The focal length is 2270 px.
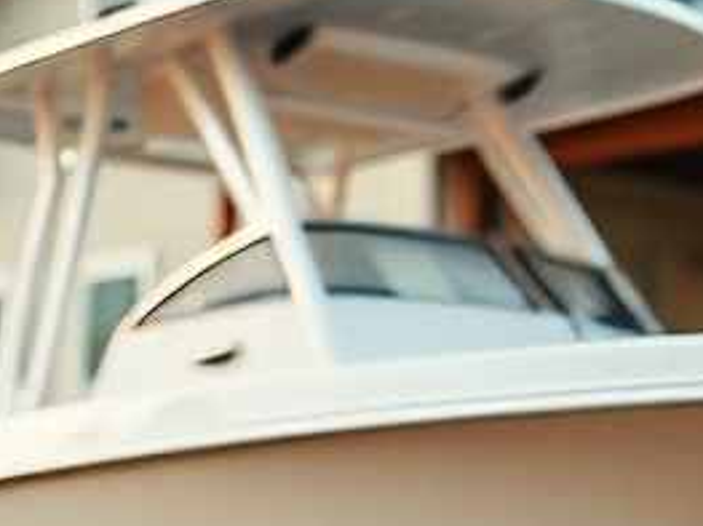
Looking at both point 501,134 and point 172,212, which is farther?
point 172,212

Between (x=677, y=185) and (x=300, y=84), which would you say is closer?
(x=300, y=84)

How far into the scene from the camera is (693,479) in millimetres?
4558

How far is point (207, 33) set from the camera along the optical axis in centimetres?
593

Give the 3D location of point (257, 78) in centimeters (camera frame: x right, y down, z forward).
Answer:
(-25, -50, 627)

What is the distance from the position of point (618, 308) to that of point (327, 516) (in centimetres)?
145

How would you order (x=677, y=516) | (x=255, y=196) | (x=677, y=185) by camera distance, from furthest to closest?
(x=677, y=185)
(x=255, y=196)
(x=677, y=516)

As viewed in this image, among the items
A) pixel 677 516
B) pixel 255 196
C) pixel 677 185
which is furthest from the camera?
pixel 677 185

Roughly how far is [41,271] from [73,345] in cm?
857

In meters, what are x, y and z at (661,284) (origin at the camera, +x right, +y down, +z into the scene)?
(1.91, 0.13, 13.91)

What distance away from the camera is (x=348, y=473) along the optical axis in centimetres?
494

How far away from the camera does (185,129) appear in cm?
690

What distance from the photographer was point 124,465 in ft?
17.4

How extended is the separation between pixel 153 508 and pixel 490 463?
3.08ft

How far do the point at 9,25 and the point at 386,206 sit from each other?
409 cm

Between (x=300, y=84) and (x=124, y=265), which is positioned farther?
(x=124, y=265)

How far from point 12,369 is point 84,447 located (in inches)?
41.5

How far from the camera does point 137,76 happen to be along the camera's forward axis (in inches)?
249

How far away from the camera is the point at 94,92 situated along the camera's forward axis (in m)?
6.27

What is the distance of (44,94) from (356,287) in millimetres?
1326

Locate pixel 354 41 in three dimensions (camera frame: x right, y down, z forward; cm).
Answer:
(1, -59, 607)

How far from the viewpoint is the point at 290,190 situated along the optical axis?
574cm

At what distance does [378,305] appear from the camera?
5.58 metres
